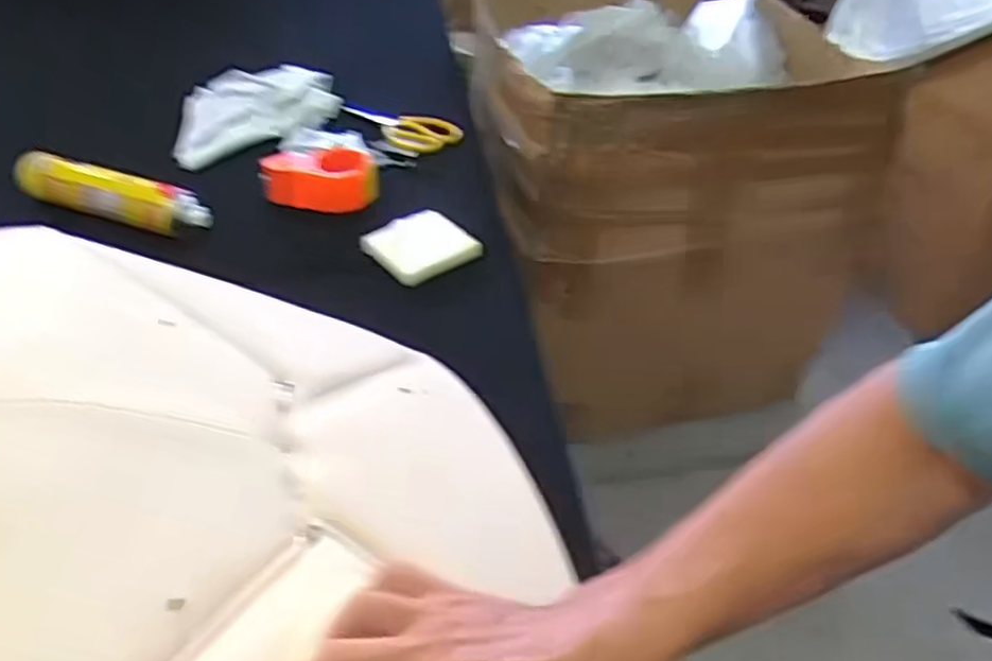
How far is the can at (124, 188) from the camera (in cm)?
98.2
